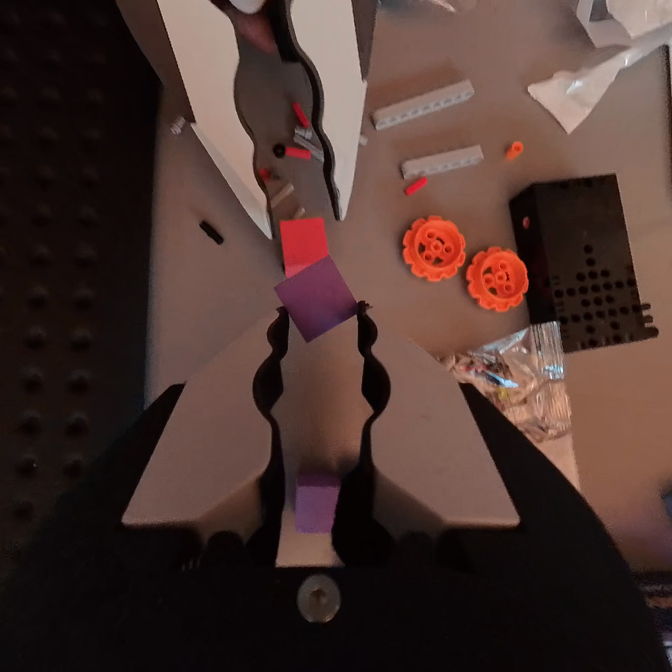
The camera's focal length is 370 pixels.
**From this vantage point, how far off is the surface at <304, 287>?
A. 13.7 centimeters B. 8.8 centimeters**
A.

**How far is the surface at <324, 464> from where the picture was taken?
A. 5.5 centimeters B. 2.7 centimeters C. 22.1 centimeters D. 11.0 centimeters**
C.

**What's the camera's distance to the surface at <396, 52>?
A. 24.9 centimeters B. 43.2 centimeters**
A.

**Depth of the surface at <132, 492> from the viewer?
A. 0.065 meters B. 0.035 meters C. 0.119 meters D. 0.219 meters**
A.

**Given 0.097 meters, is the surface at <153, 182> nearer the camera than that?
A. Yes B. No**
B.

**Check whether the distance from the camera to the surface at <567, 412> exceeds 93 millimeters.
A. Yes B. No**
A.

